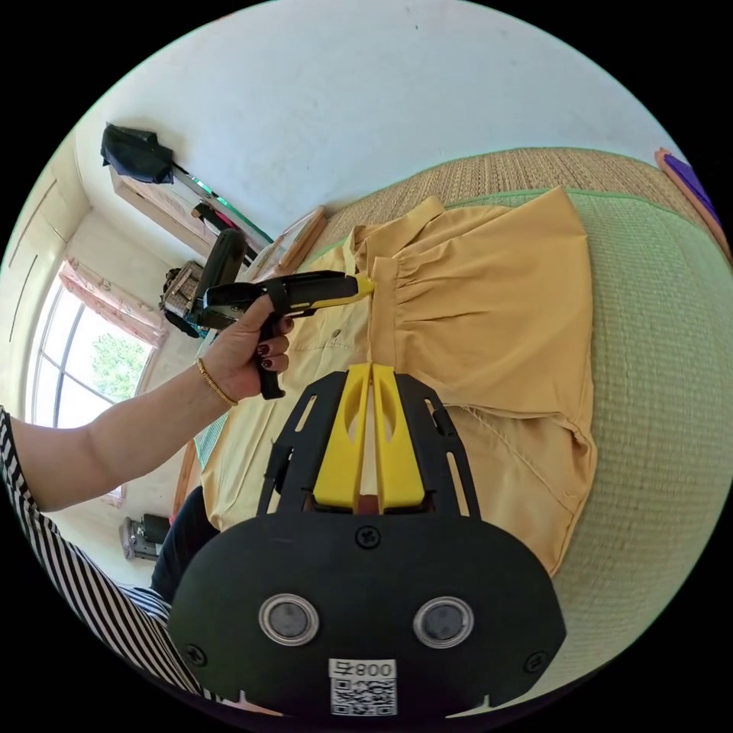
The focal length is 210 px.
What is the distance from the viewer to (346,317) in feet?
1.033

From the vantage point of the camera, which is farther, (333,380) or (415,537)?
(333,380)

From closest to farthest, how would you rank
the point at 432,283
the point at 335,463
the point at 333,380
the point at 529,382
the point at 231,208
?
the point at 335,463 → the point at 333,380 → the point at 529,382 → the point at 432,283 → the point at 231,208

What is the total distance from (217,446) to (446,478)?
0.561m

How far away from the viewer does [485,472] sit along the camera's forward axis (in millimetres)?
131

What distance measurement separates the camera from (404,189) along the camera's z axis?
425 mm

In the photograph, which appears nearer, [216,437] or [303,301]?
[303,301]

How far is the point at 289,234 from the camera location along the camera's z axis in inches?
29.74

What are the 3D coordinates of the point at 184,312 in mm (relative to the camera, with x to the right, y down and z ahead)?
(-1740, -559, 1526)

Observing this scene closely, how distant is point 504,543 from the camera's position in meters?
0.040

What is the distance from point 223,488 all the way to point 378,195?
0.837 metres

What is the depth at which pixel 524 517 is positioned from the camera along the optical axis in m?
0.098

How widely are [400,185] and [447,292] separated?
0.495 meters

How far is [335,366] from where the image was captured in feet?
0.911

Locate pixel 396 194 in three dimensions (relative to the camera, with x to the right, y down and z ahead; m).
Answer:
(0.071, -0.456, 0.437)

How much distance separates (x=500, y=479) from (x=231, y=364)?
0.769ft

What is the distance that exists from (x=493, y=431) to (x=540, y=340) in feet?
0.266

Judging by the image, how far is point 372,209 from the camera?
1.543 ft

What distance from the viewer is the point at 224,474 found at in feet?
1.164

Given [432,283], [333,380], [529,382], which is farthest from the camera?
[432,283]

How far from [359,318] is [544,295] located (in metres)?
0.222

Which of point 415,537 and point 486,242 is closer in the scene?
point 415,537

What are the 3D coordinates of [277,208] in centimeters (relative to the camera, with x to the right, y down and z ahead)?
(-39.4, -70.2, 71.5)
